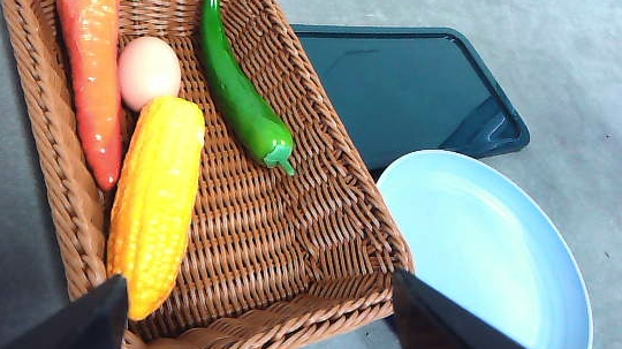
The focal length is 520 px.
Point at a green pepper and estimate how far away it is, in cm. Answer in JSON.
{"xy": [241, 96], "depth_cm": 38.7}
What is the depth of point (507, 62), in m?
0.635
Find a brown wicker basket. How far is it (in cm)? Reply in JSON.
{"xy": [265, 263], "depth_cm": 35.0}
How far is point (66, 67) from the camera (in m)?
0.358
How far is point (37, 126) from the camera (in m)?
0.279
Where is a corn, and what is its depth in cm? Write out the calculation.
Pixel: (158, 203)
Opposite edges: (131, 320), (174, 96)
Apparent span = sqrt((174 - 131)^2 + (320 - 96)^2) = 228 px
Physical span ≈ 13.7 cm
Depth = focal length * physical span / apparent span = 520 * 13.7 / 228 = 31.2 cm
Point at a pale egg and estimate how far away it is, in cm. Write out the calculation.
Pixel: (149, 73)
Opposite edges: (119, 79), (179, 64)
Apparent span = sqrt((179 - 119)^2 + (79 - 64)^2) = 62 px
Physical span ≈ 4.3 cm
Depth = focal length * physical span / apparent span = 520 * 4.3 / 62 = 36.1 cm
